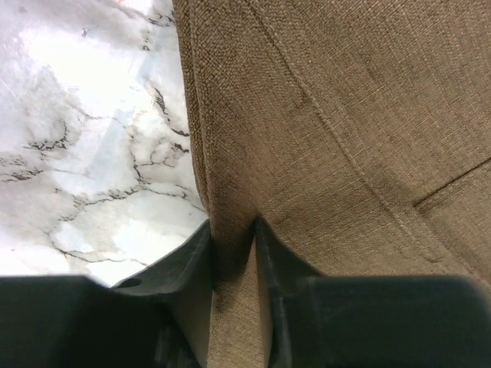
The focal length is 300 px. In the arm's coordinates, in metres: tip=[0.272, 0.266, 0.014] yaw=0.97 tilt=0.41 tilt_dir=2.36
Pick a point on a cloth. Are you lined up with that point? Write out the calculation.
Cloth: pixel (340, 114)
Where the gripper would land: (235, 225)
Gap right in the image ≈ 0.045 m
Gap up in the image ≈ 0.054 m
Image right, in the arm's axes = (cos(yaw), sin(yaw)) = (cos(0.97), sin(0.97)) = (0.565, 0.825)
Image up, in the arm's axes = (-sin(yaw), cos(yaw)) = (-0.825, 0.565)
Move = gap right × image right + gap up × image up = 0.045 × (0.565, 0.825) + 0.054 × (-0.825, 0.565) = (-0.019, 0.068) m
Target = tip + move = (0.272, 0.266) + (-0.019, 0.068) = (0.253, 0.334) m
Length of the move = √((-0.019)² + 0.068²) = 0.071 m
Lined up (within 0.02 m)? 0.071 ≥ 0.02, so no
